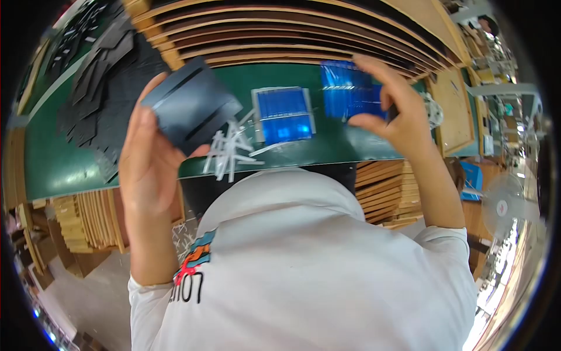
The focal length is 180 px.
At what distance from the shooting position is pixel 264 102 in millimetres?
228

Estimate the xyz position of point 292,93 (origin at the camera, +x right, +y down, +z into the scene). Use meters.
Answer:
(0.021, -0.122, 0.234)

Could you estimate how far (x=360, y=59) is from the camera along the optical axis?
145mm

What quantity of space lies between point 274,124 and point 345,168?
28.1cm

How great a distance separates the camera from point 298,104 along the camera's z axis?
0.238 meters

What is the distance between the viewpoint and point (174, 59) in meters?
0.166

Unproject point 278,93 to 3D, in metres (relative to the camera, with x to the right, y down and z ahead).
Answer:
(0.002, -0.120, 0.230)

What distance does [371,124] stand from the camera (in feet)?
0.575

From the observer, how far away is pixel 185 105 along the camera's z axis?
149 mm

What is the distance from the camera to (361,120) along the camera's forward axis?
7.16 inches

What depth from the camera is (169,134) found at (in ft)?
0.501

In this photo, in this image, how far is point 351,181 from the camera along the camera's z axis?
0.459m

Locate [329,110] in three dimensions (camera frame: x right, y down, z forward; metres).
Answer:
(0.062, -0.082, 0.194)

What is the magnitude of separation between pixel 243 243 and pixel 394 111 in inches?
8.38
